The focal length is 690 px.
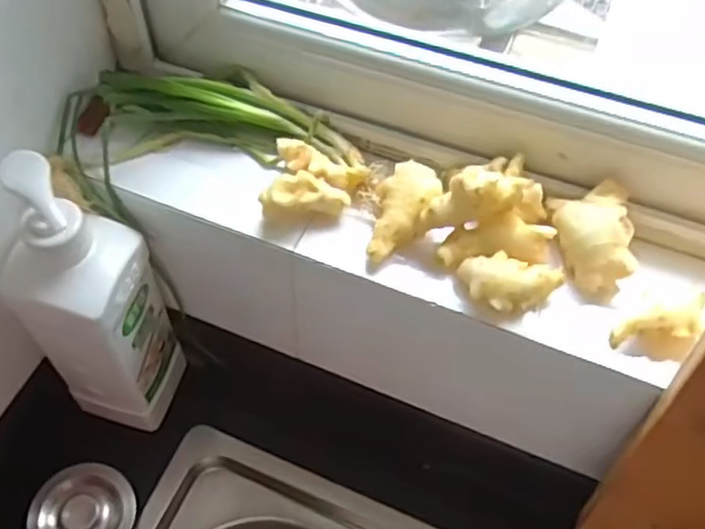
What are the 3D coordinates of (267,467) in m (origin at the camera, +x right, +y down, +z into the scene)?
(-0.073, 0.175, 0.582)

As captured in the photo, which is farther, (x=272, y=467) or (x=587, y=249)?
(x=272, y=467)

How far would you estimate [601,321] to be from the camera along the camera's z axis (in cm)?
42.1

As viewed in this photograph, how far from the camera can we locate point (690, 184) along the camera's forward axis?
401mm

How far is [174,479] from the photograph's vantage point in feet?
1.838

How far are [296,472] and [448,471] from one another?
0.192 meters

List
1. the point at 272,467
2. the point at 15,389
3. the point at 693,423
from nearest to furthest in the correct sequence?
the point at 693,423 → the point at 15,389 → the point at 272,467

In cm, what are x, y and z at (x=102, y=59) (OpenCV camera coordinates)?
(-17.6, -14.3, 48.5)

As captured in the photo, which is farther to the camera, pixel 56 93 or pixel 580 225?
pixel 56 93

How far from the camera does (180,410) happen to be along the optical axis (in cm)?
63.4

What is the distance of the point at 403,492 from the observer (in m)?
0.680

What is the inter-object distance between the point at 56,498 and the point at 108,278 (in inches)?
8.72

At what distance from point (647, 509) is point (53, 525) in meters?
0.434

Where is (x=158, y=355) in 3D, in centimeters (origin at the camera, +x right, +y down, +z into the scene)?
(-15.8, 7.4, 54.7)

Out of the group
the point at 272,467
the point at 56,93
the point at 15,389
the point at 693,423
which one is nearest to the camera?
the point at 693,423

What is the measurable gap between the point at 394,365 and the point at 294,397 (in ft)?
0.416

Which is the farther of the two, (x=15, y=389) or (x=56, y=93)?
(x=15, y=389)

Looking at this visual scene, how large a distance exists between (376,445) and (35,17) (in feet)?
1.572

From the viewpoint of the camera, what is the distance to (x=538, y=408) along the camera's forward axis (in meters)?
0.710

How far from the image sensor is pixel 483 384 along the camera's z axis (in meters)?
0.736

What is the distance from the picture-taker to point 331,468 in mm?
682

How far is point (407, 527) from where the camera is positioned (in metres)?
0.579

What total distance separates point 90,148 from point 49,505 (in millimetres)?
288
